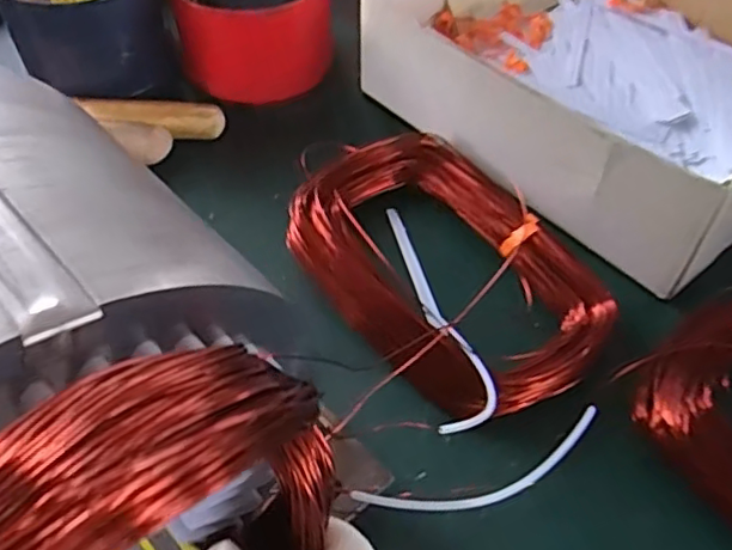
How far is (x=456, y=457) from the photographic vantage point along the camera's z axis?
32.0cm

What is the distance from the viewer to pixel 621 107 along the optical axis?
0.415 m

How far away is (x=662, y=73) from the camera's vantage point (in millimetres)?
425

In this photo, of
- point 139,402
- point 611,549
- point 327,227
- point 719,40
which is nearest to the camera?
point 139,402

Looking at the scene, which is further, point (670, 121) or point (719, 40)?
point (719, 40)

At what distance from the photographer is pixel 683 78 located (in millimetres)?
422

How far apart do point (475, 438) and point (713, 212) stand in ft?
0.486

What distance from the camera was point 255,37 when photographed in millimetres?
444

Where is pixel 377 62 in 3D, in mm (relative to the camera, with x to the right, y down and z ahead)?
(7, -137, 462)

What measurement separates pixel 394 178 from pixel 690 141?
0.166m

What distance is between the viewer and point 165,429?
126 millimetres

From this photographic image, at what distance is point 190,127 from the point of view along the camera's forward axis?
443mm

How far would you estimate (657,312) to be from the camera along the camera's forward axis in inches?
14.52

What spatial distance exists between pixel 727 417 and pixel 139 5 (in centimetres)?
39.4

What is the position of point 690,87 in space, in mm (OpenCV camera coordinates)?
(190, -109, 418)

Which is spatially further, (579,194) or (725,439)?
(579,194)

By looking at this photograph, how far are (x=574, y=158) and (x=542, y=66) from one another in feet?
0.343

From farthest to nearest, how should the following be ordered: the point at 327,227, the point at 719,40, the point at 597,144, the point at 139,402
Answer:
1. the point at 719,40
2. the point at 327,227
3. the point at 597,144
4. the point at 139,402

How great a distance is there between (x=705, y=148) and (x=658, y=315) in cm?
10.0

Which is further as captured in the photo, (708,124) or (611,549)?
(708,124)

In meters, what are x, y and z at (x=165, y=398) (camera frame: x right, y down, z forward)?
(-0.035, 0.022, 0.126)

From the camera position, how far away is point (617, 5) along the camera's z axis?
0.467 m

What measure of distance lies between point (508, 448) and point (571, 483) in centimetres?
3.0
